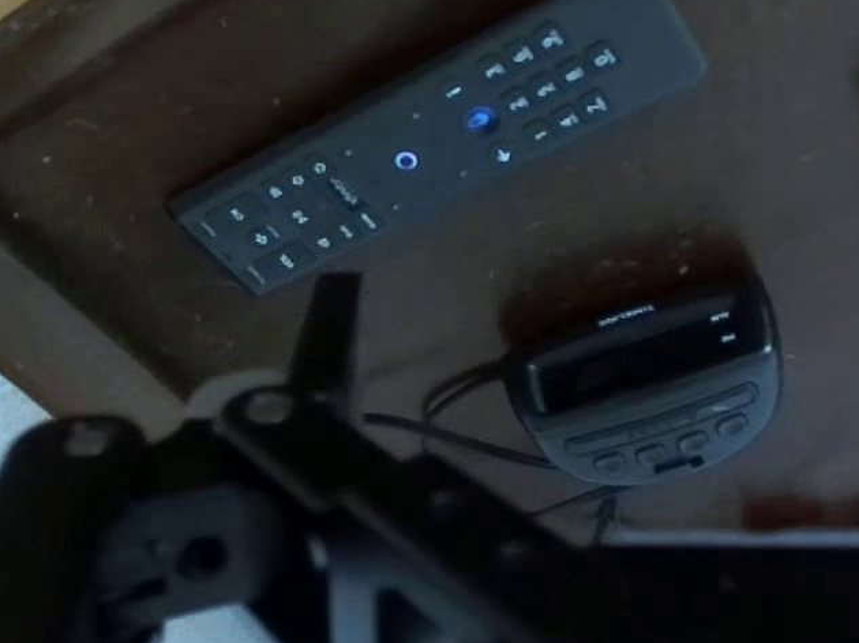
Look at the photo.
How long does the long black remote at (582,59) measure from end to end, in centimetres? 16.6
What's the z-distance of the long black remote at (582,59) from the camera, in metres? 0.289
